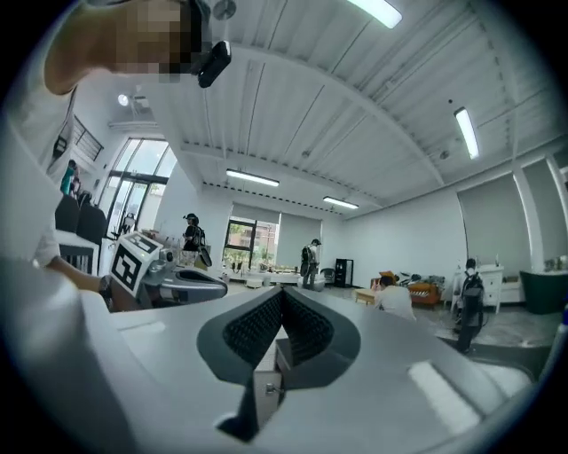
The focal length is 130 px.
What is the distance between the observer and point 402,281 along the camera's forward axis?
7.918 ft

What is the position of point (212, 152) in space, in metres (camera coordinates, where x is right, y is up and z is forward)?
(-1.450, 1.395, 2.345)

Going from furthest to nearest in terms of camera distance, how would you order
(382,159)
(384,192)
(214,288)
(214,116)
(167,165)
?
(167,165), (384,192), (382,159), (214,116), (214,288)

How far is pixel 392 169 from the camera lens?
2298 mm

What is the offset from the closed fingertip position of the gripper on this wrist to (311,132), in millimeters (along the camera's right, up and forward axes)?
(450, 1485, 1784)

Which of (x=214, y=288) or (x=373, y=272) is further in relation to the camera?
(x=373, y=272)

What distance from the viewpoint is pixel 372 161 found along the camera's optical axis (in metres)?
2.25

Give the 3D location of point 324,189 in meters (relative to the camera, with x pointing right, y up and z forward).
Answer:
(1.134, 0.922, 3.644)

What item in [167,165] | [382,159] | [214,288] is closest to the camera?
[214,288]

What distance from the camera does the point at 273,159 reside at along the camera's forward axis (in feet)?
8.65

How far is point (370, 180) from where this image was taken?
2847 millimetres

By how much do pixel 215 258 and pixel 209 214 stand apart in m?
1.44

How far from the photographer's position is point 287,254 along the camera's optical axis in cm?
469.8

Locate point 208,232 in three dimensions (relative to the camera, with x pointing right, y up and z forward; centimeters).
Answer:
(-242.1, -34.9, 391.5)

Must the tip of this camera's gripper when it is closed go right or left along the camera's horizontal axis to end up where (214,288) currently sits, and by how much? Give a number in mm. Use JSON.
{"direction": "left", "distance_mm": 105}

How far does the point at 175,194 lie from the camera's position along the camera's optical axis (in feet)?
12.10

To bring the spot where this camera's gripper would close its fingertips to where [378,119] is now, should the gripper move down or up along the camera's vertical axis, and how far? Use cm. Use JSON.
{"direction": "up", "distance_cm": 151.7}

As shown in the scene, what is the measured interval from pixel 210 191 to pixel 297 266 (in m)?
4.03

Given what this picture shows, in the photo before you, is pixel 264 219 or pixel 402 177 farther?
pixel 264 219

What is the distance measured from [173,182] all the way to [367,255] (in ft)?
23.36

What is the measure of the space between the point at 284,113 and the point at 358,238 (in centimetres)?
461.1

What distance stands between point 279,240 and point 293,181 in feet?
7.20

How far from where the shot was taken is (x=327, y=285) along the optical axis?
4.50m

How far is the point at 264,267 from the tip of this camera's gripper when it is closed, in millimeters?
4492

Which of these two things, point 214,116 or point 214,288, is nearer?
point 214,288

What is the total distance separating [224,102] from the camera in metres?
1.43

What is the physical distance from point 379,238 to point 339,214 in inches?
81.33
